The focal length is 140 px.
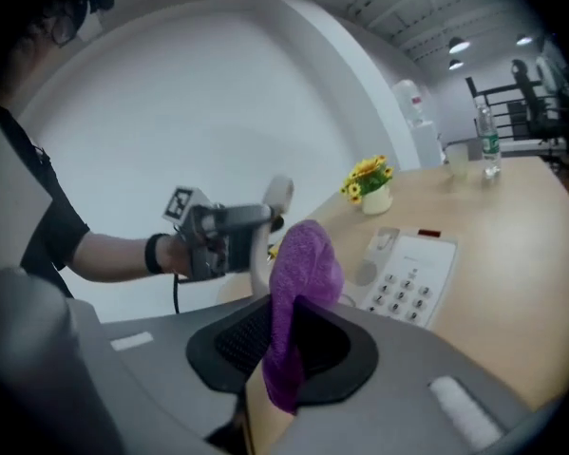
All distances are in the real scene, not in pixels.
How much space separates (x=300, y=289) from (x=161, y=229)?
0.708m

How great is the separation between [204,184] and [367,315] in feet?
2.351

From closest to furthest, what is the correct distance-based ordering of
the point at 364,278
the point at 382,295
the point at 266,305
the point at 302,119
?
the point at 266,305 → the point at 382,295 → the point at 364,278 → the point at 302,119

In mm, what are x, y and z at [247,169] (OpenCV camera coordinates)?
(-183, -286, 670)

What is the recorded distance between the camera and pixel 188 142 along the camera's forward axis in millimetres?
546

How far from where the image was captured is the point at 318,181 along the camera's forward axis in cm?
83.8

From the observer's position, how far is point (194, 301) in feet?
1.876

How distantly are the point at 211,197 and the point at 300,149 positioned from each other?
55.8cm

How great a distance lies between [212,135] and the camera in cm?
58.5

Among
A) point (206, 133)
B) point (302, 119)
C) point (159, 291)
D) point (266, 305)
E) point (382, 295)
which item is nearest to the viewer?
point (266, 305)

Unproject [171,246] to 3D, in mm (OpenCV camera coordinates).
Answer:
(-194, 32, 209)

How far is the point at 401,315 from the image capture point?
0.141 metres

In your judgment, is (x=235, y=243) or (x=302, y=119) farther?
(x=302, y=119)

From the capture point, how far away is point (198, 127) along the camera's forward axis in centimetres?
55.3

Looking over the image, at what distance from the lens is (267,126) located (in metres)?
0.688

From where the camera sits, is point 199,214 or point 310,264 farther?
point 199,214

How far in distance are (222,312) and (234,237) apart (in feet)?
0.481

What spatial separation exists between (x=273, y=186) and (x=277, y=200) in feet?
0.087

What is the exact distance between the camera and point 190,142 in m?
0.549

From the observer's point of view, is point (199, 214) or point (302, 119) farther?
point (302, 119)

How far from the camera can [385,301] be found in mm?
171

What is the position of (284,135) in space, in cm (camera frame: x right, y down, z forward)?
(-0.2, -52.2, 73.0)

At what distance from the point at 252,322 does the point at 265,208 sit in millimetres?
136
